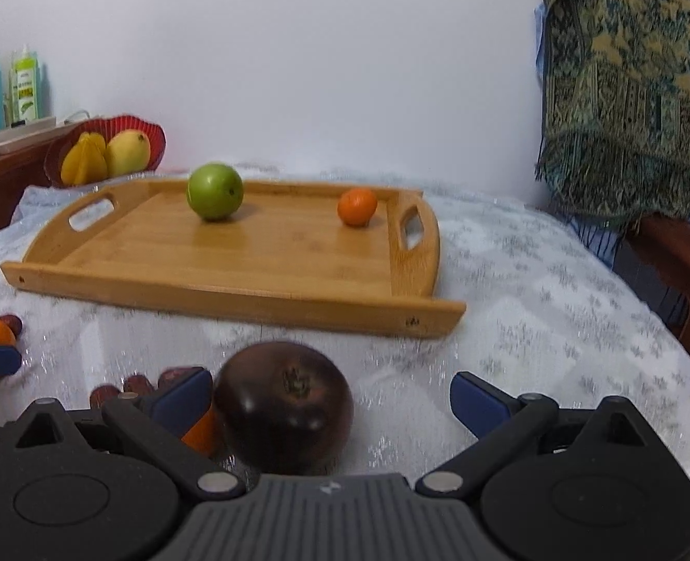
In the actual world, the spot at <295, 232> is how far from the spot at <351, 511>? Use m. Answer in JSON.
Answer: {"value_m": 0.324}
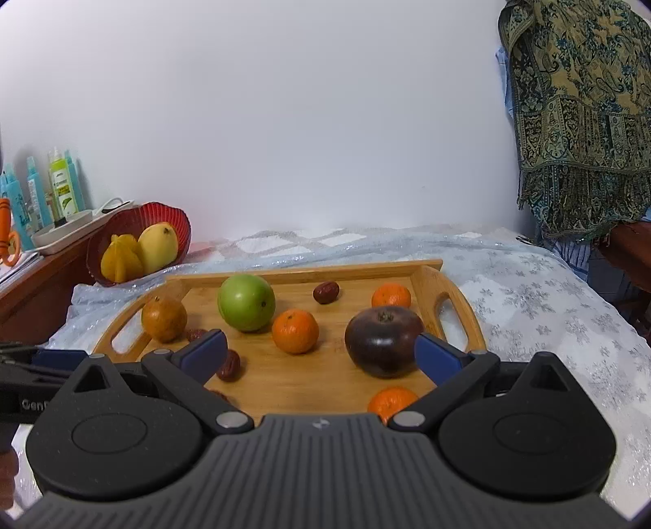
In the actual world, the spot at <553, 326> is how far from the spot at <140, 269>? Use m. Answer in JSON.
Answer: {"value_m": 0.584}
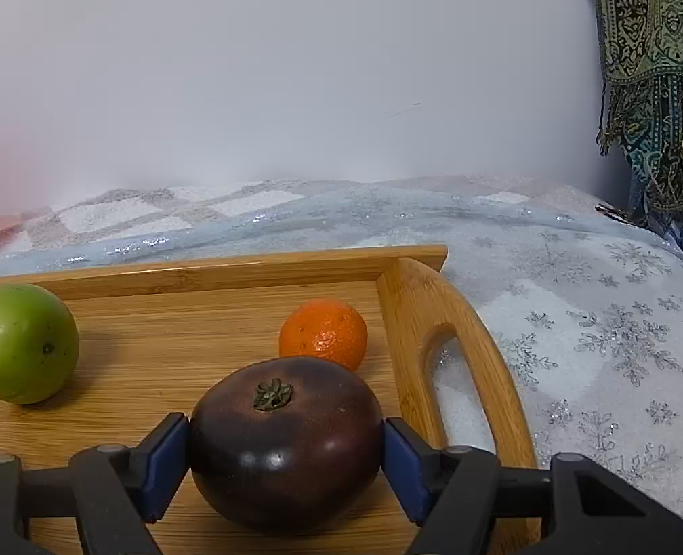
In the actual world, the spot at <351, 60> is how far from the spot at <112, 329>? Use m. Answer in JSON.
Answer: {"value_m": 0.402}
